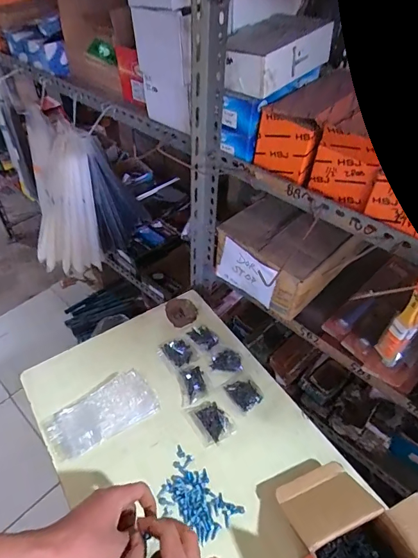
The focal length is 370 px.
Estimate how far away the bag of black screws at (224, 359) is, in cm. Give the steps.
Opposite edges: (209, 365), (242, 365)
True size ≈ 6.4 cm
Apparent size = 242 − 209 = 33 px
Distance = focal length × true size / apparent size = 370 × 6.4 / 33 = 71.8 cm
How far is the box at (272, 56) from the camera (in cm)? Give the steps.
Opposite edges: (225, 55), (329, 55)
True size ≈ 17.1 cm
Apparent size = 329 − 225 = 104 px
Distance = focal length × true size / apparent size = 370 × 17.1 / 104 = 60.8 cm
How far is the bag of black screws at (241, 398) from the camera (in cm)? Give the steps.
Opposite edges: (227, 383), (248, 411)
True size ≈ 6.5 cm
Apparent size = √((248 − 227)² + (411 − 383)²) = 35 px
Distance = focal length × true size / apparent size = 370 × 6.5 / 35 = 68.7 cm
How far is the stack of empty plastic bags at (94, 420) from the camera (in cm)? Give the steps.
Opposite edges: (48, 442), (149, 385)
True size ≈ 19.9 cm
Apparent size = √((149 − 48)² + (442 − 385)²) = 116 px
Distance = focal length × true size / apparent size = 370 × 19.9 / 116 = 63.5 cm
